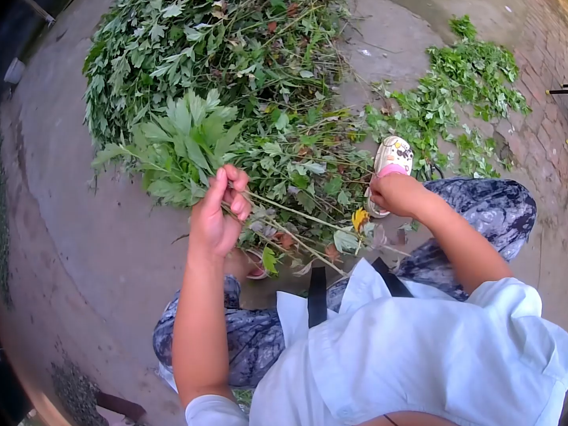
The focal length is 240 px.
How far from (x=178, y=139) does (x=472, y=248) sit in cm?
41.9

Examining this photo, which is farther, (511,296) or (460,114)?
(460,114)

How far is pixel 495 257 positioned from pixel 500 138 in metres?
0.779

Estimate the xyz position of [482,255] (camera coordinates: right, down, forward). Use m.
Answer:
(0.287, 0.062, 0.263)

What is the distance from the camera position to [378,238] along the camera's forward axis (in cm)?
27.2

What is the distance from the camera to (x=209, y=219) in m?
0.280

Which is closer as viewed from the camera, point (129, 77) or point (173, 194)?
point (173, 194)

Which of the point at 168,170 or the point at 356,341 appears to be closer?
the point at 356,341

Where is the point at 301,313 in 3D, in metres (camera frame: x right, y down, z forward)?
(0.027, 0.176, 0.399)

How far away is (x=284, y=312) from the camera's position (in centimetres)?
41.3

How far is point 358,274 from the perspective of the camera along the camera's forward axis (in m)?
0.356

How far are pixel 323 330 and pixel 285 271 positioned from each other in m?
0.563

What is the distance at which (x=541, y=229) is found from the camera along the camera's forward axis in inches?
24.53

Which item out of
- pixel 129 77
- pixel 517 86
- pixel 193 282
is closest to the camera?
pixel 193 282

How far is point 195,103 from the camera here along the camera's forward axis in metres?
0.269

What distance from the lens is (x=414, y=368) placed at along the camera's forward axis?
15.7 centimetres

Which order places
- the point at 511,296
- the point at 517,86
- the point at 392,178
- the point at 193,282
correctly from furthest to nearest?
the point at 517,86
the point at 392,178
the point at 193,282
the point at 511,296

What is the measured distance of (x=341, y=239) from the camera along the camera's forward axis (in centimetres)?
28.7

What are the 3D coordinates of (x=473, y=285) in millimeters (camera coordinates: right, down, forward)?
(292, 115, 283)

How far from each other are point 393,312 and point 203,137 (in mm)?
286

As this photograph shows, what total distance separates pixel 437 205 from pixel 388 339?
0.748 ft

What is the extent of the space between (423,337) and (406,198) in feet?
0.737

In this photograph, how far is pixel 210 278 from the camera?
294 millimetres
